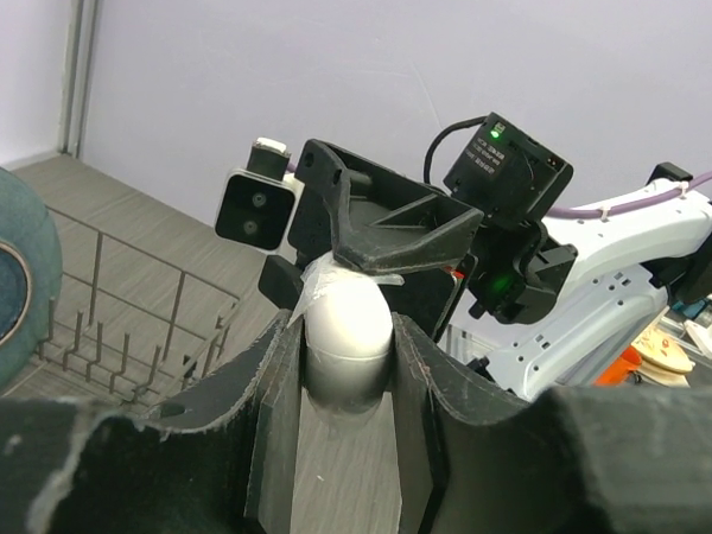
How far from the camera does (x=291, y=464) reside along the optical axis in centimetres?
12.0

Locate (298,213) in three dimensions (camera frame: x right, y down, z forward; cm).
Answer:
(-3.2, -3.0, 25.9)

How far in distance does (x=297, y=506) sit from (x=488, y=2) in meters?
0.665

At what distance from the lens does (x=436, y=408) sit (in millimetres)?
73

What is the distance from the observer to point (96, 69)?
77.8 cm

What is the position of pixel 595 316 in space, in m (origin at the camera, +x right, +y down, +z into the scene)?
(0.248, 0.051, 0.480)

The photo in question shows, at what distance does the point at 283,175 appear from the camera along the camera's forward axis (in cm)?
28.2

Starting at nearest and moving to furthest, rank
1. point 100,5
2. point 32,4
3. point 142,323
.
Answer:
point 142,323 < point 32,4 < point 100,5

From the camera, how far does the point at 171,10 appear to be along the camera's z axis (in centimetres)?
71.3

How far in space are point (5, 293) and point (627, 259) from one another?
1.696 ft

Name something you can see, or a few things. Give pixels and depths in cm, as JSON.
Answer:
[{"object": "case", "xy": [348, 322], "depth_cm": 12.7}]

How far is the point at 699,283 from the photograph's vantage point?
1.459 ft

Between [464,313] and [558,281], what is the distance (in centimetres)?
51.9

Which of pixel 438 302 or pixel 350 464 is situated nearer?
pixel 438 302

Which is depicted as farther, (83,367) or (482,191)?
(83,367)

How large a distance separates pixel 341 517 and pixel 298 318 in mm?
420

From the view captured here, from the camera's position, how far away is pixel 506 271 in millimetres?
320

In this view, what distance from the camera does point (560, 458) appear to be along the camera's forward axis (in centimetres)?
3.6
